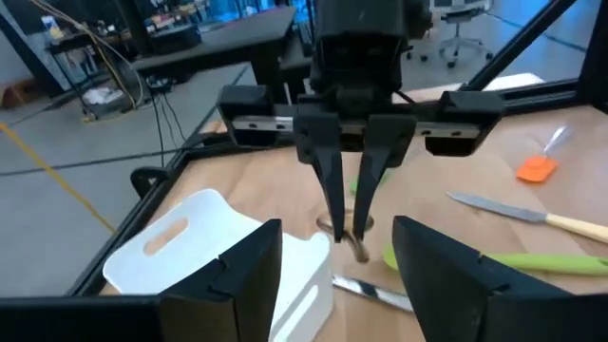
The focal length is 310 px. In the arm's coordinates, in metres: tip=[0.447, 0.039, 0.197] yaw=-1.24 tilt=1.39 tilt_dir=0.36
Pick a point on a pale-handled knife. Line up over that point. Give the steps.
Pale-handled knife: pixel (592, 231)
Spot straight below the gripper: below the image
Error right in the image ≈ 0.242 m
Error up in the image ≈ 0.147 m
Image right, in the arm's axes = (cos(yaw), sin(yaw)) = (cos(-1.24), sin(-1.24)) = (0.325, -0.946)
Image up, in the arm's axes = (-sin(yaw), cos(yaw)) = (0.946, 0.325)
Move = error right * image right + error up * image up = 0.242 * (0.325, -0.946) + 0.147 * (0.946, 0.325) = (0.218, -0.181) m
Target = tip + move = (0.447, 0.039) + (0.218, -0.181) = (0.665, -0.142) m
Length of the move = sqrt(0.218^2 + (-0.181)^2) = 0.283 m
Lined up before the move (within 0.02 m)? 0.283 >= 0.02, so no
